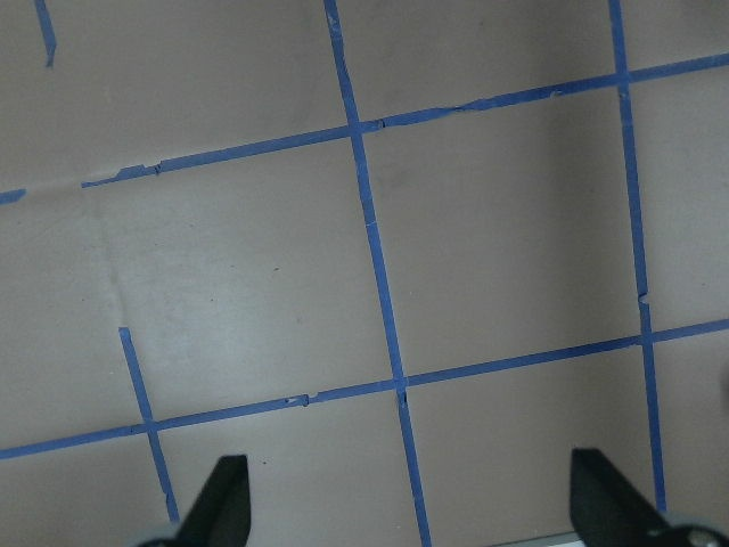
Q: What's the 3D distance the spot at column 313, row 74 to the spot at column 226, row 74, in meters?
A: It comes to 0.076 meters.
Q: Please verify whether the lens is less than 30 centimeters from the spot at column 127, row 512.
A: nope
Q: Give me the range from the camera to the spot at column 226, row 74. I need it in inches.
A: Around 18.2 inches.
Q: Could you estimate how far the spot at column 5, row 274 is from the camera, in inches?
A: I'd say 19.4 inches.
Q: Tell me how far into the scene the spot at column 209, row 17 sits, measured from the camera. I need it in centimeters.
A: The camera is 45.3 centimeters from the spot at column 209, row 17.
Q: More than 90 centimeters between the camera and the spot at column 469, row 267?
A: nope
